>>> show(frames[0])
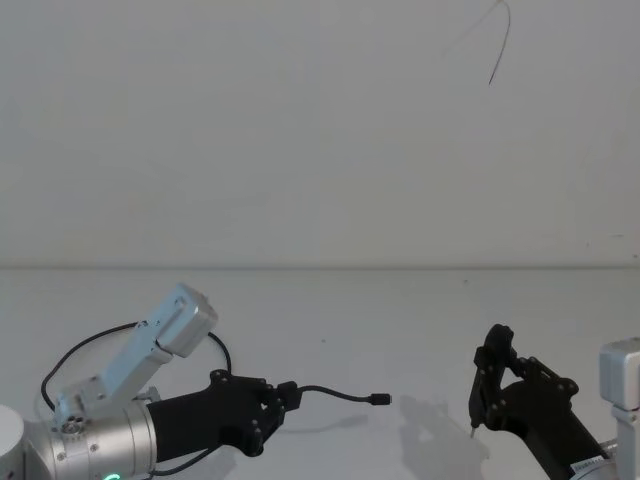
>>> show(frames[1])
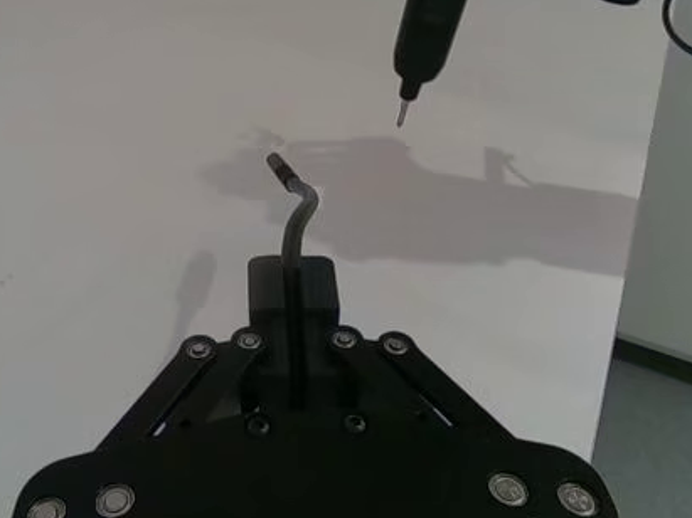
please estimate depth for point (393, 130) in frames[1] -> Looks like 16.9 in.
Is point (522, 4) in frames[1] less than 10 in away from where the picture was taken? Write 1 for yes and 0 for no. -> 0
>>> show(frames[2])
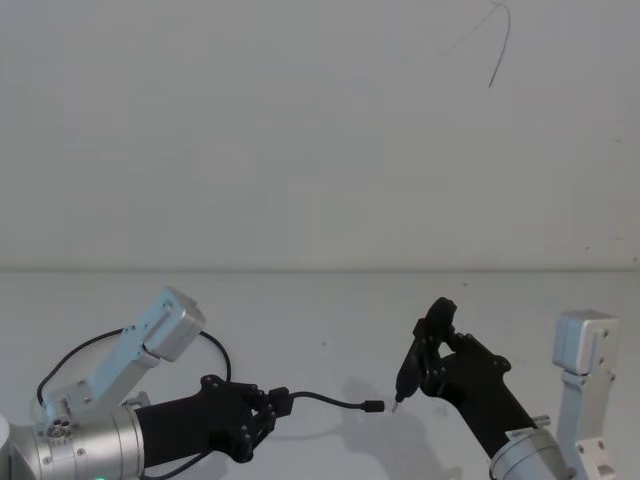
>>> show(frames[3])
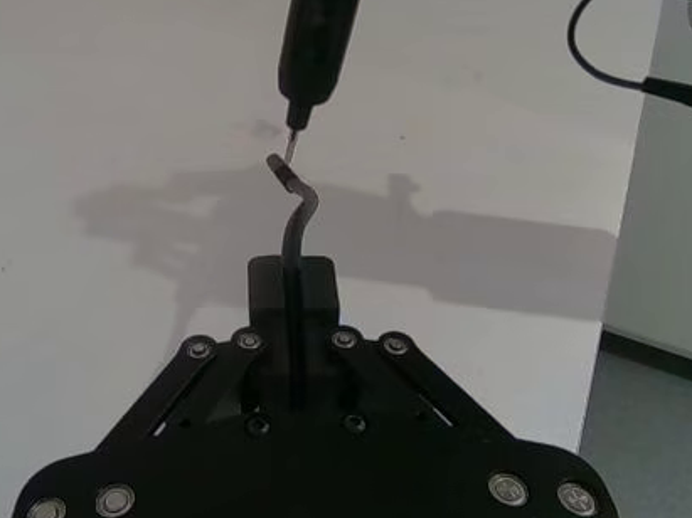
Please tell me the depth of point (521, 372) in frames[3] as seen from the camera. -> 12.4 in or so.
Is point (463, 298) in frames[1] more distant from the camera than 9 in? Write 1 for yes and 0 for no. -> 1
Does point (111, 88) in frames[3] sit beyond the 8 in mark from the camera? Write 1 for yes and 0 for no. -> 1
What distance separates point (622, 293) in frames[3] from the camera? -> Close to 43.0 in.
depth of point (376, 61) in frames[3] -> Estimated at 19.2 in.
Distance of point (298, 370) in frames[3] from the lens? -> Roughly 5.8 in from the viewpoint.
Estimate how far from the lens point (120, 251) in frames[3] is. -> That's 13.2 in.
